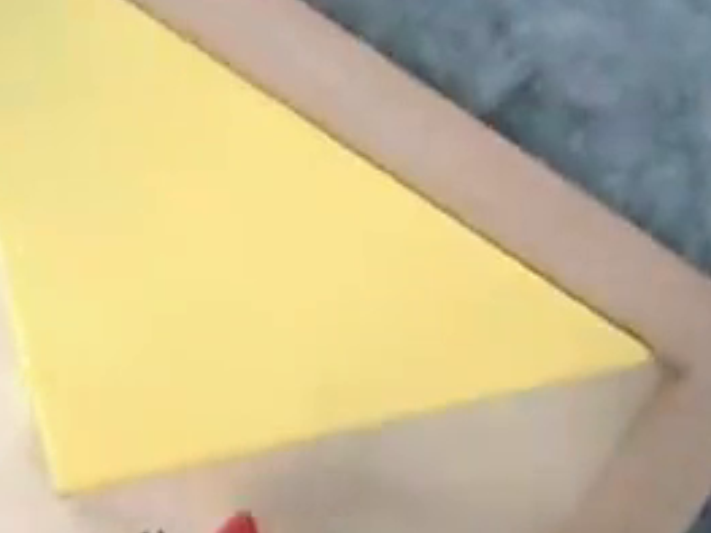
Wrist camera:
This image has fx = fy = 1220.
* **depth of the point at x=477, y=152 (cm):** 14.2
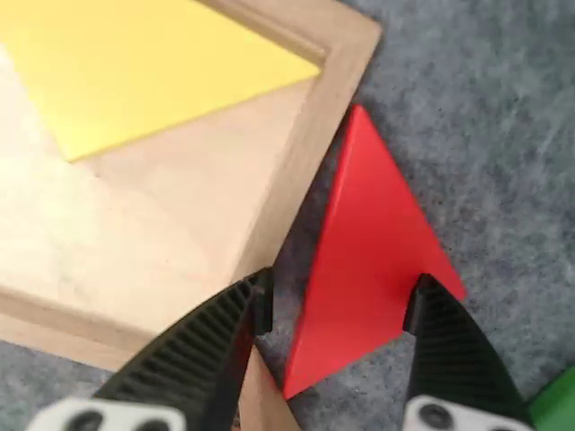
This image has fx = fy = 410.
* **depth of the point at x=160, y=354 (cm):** 8.8
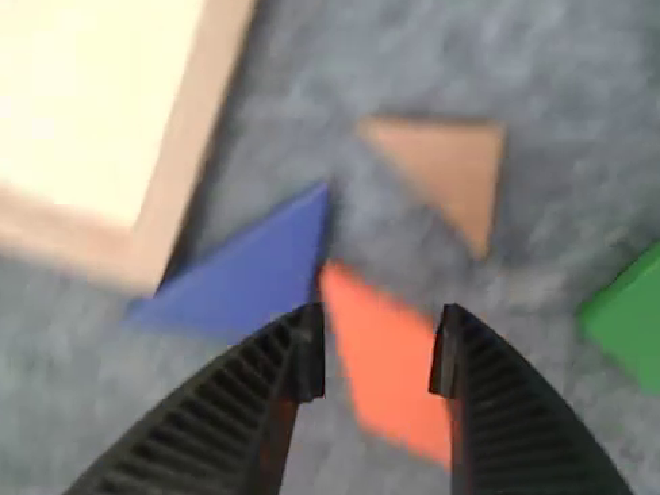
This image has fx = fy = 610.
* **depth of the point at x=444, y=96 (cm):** 14.7
